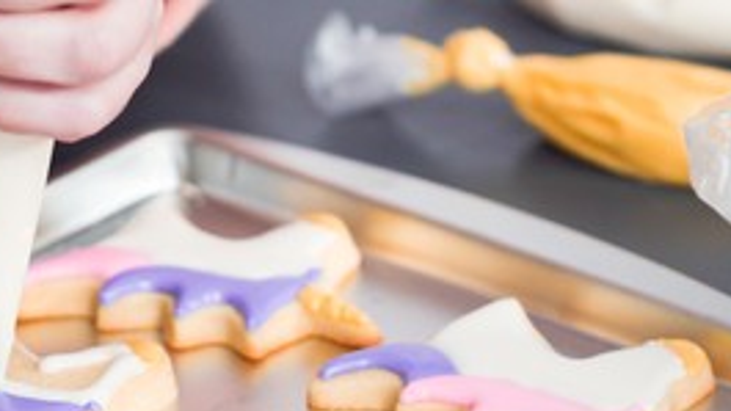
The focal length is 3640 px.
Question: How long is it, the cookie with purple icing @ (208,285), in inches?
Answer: 3.7 inches

